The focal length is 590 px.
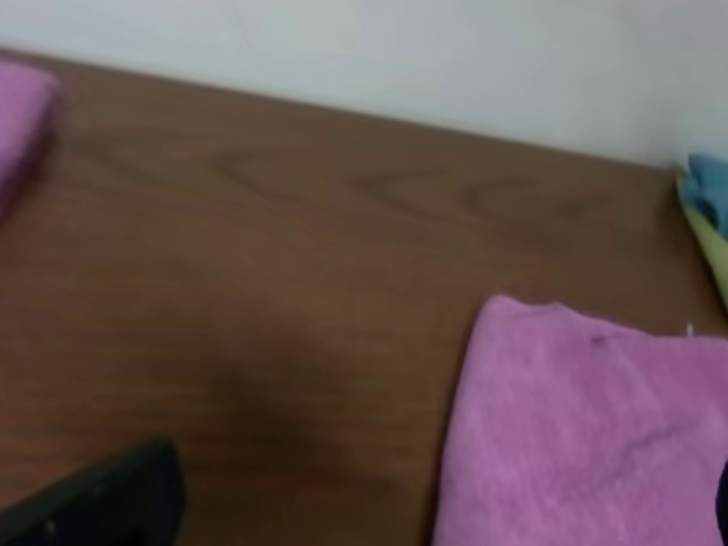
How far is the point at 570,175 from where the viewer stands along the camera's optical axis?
1.930 feet

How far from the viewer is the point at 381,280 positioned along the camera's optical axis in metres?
0.411

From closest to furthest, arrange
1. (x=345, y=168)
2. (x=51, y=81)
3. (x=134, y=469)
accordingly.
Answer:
(x=134, y=469), (x=51, y=81), (x=345, y=168)

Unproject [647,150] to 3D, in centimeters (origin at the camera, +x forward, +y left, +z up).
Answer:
(65.3, -33.7, 14.6)

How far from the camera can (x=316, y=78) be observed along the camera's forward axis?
53.5cm

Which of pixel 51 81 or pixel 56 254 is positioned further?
pixel 51 81

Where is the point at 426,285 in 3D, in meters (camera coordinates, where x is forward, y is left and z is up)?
(0.421, -0.046, -0.009)

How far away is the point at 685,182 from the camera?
621 millimetres

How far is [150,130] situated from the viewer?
445mm

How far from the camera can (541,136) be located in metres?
0.615

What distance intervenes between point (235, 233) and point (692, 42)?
495 mm

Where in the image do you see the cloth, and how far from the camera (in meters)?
(595, 440), 0.363 meters

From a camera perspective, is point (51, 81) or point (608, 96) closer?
point (51, 81)

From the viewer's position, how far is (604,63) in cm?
56.1

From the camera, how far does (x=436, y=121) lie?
23.03 inches

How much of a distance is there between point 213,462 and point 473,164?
359 mm

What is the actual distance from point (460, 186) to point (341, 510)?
30.8cm

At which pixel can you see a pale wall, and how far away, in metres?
(496, 27), 0.521 metres

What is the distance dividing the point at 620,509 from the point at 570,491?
34 mm
